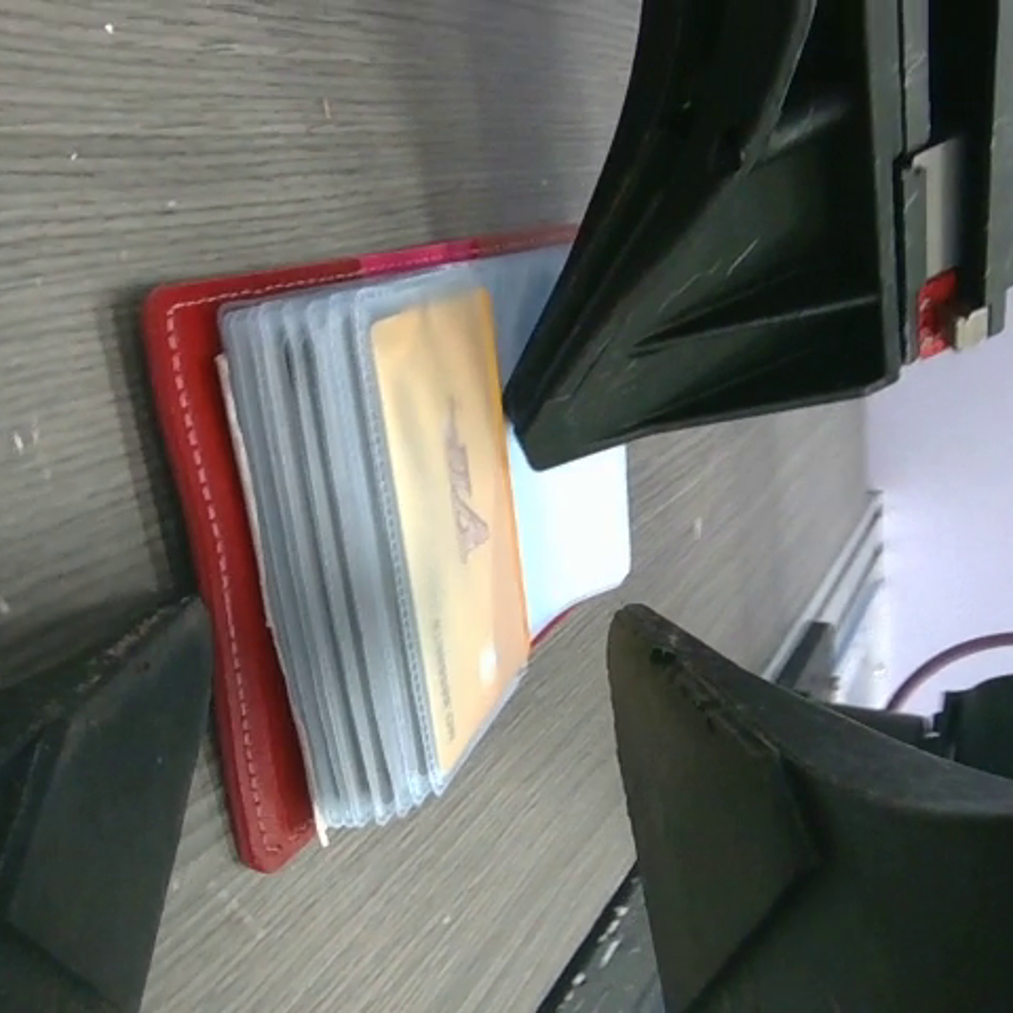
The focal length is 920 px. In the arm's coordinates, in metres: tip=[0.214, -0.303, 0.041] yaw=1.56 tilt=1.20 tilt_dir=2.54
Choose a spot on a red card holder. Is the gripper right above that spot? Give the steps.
Red card holder: pixel (258, 743)
Going straight down, the gripper lands at: (366, 618)
Offset right in the image ~ -0.008 m
Offset up in the image ~ -0.022 m
Image right, in the arm's axes = (cos(yaw), sin(yaw)) = (cos(1.56), sin(1.56)) = (0.011, 1.000)
Image up, in the arm's axes = (-sin(yaw), cos(yaw)) = (-1.000, 0.011)
Move = offset right * image right + offset up * image up = -0.008 * (0.011, 1.000) + (-0.022) * (-1.000, 0.011) = (0.022, -0.008) m
Target = tip + move = (0.214, -0.303) + (0.022, -0.008) = (0.236, -0.311) m
Distance to move = sqrt(0.022**2 + (-0.008)**2) = 0.023 m
Lined up (within 0.02 m)? 0.023 >= 0.02, so no
